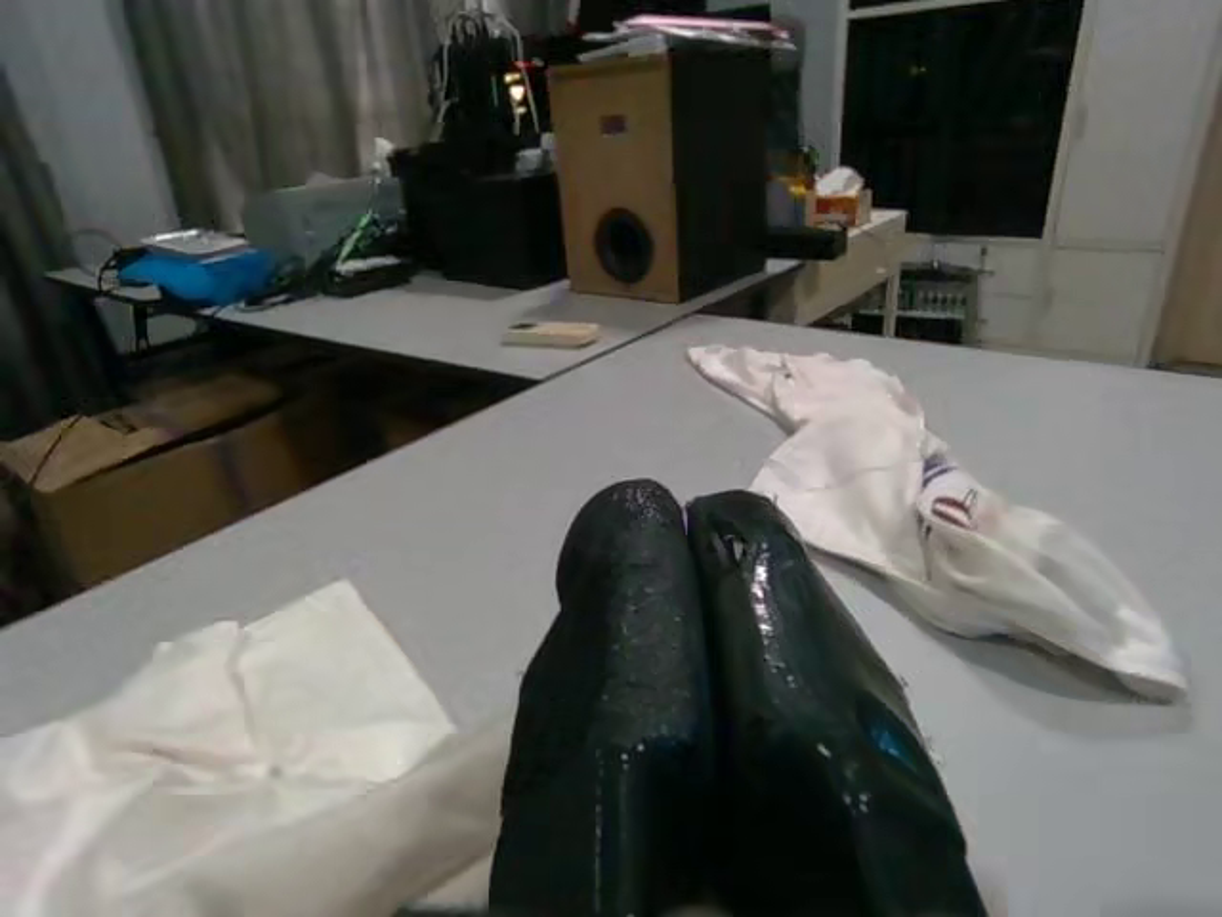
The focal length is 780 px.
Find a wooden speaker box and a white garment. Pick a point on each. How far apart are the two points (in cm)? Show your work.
Wooden speaker box: pixel (659, 134), depth ≈ 100.3 cm
White garment: pixel (871, 488), depth ≈ 55.3 cm
Difference in the image plane ≈ 46.0 cm
Depth difference = 100.3 − 55.3 = 45.0 cm
Straight-line distance = √(difference in the image plane² + depth difference²) = √(46.0² + 45.0²) = 64.4 cm
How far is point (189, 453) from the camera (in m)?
1.11
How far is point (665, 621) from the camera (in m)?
0.07
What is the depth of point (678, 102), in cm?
98.4
